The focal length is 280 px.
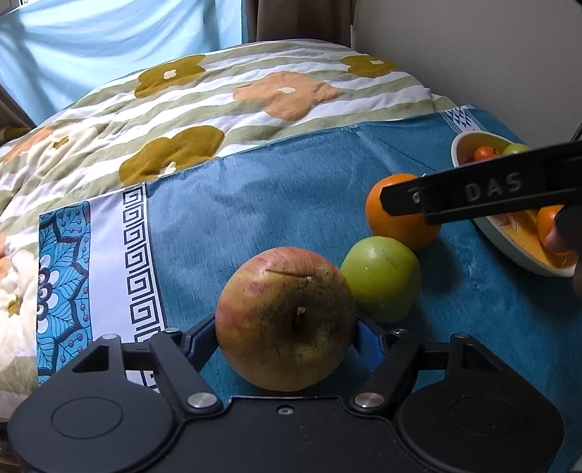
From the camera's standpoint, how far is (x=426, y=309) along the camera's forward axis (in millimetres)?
182

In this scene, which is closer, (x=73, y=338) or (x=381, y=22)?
(x=73, y=338)

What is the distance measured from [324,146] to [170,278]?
7.80 inches

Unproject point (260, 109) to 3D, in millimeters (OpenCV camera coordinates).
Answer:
(-77, -328, 676)

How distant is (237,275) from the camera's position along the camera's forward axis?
122 mm

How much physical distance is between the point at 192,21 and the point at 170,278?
1432 mm

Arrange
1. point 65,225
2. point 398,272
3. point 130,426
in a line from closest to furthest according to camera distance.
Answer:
1. point 130,426
2. point 398,272
3. point 65,225

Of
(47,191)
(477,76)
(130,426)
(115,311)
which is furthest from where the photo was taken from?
(477,76)

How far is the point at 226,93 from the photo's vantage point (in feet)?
2.39

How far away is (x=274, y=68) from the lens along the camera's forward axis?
0.83 m

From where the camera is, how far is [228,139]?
0.60 metres

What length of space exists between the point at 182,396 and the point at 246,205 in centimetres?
19.0

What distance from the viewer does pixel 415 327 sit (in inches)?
6.90

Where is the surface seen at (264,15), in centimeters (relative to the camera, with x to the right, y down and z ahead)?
(-11.6, -104.8, 103.3)

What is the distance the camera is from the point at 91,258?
0.670 ft

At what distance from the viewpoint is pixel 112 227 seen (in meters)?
0.22

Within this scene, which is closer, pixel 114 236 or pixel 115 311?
pixel 115 311

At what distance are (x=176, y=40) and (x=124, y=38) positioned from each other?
0.27m

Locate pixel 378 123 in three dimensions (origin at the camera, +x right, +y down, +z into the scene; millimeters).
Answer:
(109, -142, 321)

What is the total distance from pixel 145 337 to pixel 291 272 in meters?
0.12

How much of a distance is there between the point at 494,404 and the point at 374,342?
59 millimetres

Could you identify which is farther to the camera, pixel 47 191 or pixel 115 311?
pixel 47 191

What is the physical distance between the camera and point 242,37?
1178mm
